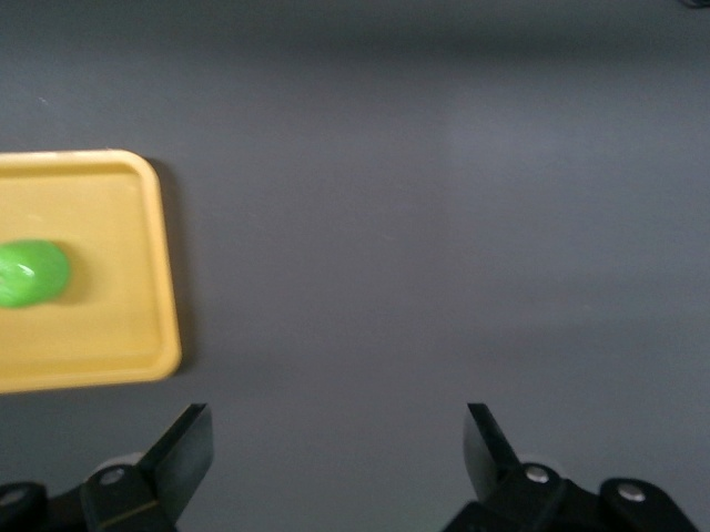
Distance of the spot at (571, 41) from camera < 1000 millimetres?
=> yes
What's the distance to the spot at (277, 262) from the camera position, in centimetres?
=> 52.4 centimetres
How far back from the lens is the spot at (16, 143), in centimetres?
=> 46.9 centimetres
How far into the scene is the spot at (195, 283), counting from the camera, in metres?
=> 0.517 metres
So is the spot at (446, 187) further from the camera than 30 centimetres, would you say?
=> yes
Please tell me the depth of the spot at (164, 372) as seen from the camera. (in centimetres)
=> 50.7 centimetres
